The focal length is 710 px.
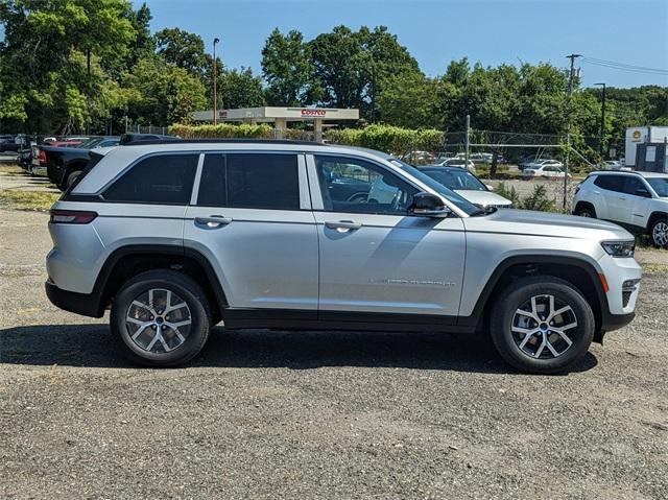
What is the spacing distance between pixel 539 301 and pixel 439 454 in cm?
195

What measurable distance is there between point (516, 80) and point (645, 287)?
155 feet

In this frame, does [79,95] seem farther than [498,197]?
Yes

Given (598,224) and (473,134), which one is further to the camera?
(473,134)

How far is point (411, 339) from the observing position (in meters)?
6.79

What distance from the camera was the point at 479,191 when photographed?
42.5 ft

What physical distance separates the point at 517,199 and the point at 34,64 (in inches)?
1141

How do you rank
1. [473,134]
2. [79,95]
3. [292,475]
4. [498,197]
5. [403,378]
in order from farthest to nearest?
[79,95] > [473,134] > [498,197] > [403,378] > [292,475]

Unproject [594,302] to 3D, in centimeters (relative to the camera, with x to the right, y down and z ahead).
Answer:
(213, 43, 579)

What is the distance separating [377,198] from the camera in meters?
5.88

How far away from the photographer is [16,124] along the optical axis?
1614 inches

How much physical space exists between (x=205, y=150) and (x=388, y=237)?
1.70 metres

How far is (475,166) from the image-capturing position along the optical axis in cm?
2372

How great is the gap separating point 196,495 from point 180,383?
1.81 m

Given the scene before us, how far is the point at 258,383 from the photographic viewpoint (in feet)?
17.7

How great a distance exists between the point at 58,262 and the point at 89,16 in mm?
33387

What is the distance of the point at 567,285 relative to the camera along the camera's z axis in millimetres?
5648

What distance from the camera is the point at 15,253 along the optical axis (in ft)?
37.2

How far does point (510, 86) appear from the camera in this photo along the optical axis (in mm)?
53656

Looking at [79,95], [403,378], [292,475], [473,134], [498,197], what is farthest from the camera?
[79,95]

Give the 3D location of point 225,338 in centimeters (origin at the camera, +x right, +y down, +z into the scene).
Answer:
(-104, 85, 679)

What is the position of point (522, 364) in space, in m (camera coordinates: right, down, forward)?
(1.50, 0.92, 5.64)

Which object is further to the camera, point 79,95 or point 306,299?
point 79,95
